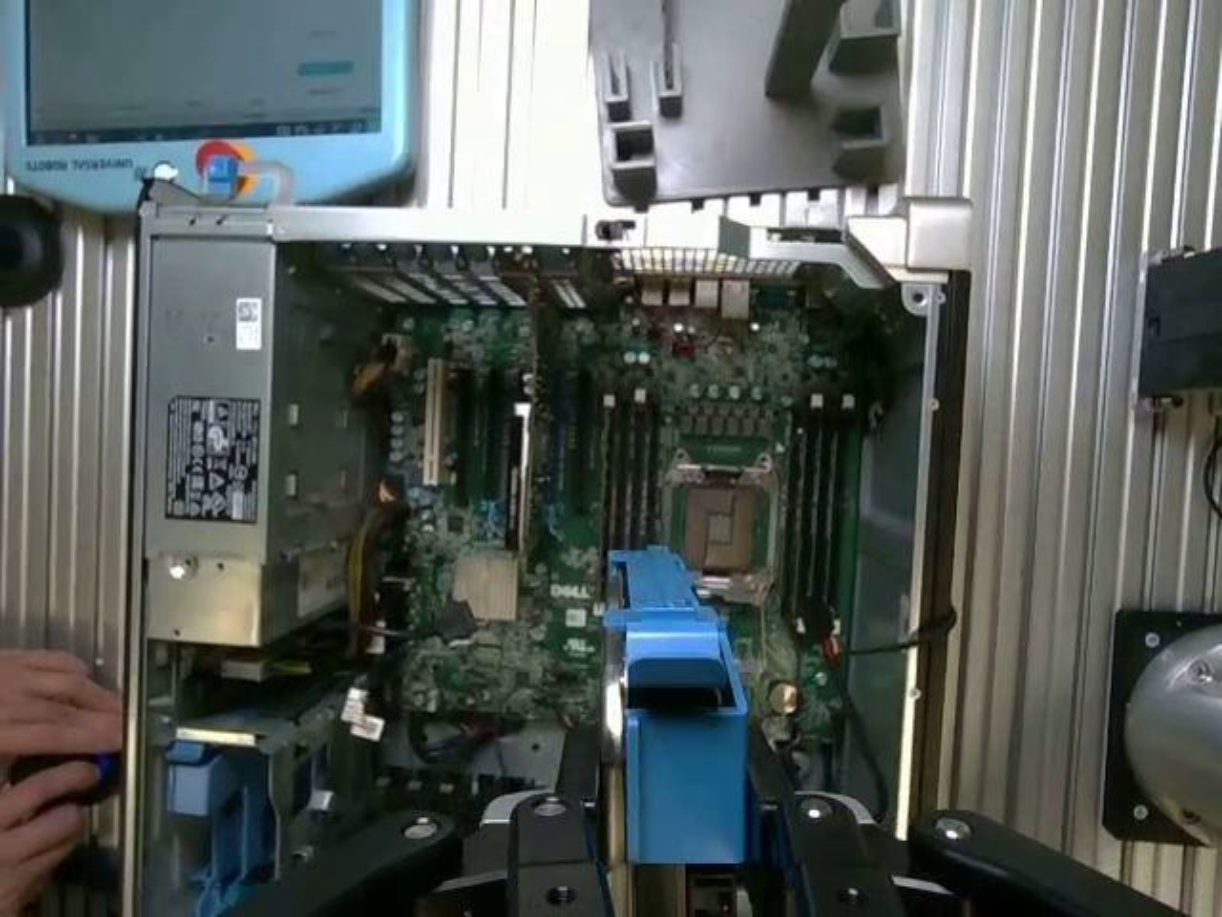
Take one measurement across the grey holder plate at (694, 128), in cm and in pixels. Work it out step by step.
True span: about 20.4 cm
Edges: (600, 103), (897, 95)
Span in pixels = sqrt((897 - 600)^2 + (103 - 95)^2) = 297 px
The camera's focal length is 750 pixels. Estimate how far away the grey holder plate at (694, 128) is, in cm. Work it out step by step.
Distance from the camera = focal length * true span / span in pixels = 750 * 20.4 / 297 = 51.5 cm
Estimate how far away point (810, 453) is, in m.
0.505
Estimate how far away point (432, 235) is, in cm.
36.7
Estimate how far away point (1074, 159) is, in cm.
50.6
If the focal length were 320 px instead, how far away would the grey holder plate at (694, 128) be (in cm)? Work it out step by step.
Distance from the camera = focal length * true span / span in pixels = 320 * 20.4 / 297 = 22.0 cm
